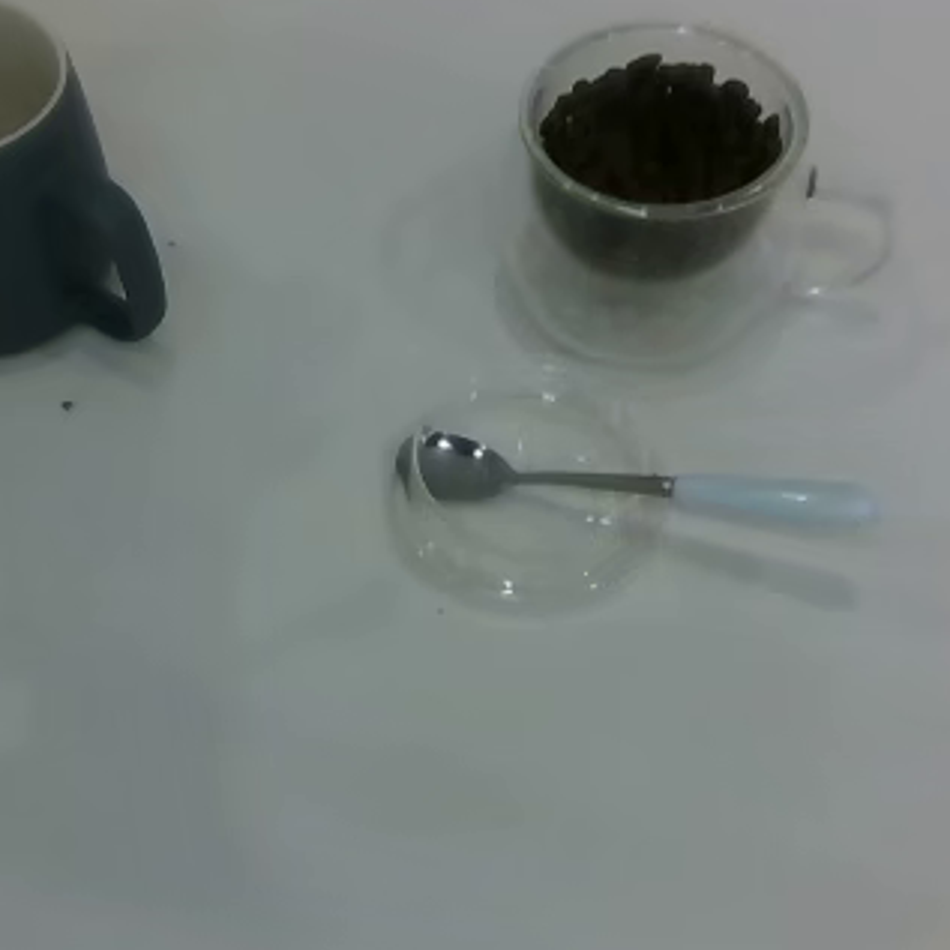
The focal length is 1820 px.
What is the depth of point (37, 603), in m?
0.559
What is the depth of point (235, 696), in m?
0.539
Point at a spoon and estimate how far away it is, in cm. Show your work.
Pixel: (460, 469)
Endpoints: (396, 464), (874, 497)
Size in pixels = √((874 − 396)² + (497 − 464)²) = 479 px
True size ≈ 14.8 cm
Distance from the camera = focal length × true size / size in pixels = 1820 × 14.8 / 479 = 56.2 cm
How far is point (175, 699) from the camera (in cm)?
53.9
